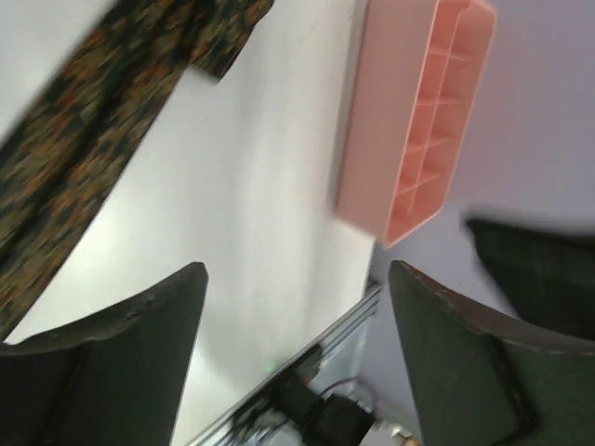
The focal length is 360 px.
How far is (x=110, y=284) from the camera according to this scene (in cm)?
27.1

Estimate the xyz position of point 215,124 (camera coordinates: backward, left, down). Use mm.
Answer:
(-295, 69, -79)

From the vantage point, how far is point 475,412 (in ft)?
0.261

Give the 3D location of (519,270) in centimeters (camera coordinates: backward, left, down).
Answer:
(-18.7, -11.5, 2.6)

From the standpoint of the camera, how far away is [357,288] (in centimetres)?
66.8

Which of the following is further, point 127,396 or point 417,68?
point 417,68

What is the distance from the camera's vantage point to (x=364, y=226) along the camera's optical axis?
1.528 feet

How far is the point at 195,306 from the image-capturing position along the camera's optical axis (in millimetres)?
137

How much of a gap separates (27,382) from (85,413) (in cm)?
2.0

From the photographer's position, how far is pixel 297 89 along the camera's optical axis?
1.175 ft

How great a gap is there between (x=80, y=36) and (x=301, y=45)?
199 mm

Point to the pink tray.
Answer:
[418, 121]

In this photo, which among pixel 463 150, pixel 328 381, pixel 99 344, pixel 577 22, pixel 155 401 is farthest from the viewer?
pixel 328 381

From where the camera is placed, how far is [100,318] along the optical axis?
0.290 feet

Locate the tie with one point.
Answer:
(93, 139)

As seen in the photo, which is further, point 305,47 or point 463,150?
point 463,150

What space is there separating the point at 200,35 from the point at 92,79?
7.4 cm

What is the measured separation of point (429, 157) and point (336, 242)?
21.4 cm

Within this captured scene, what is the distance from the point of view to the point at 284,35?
322mm
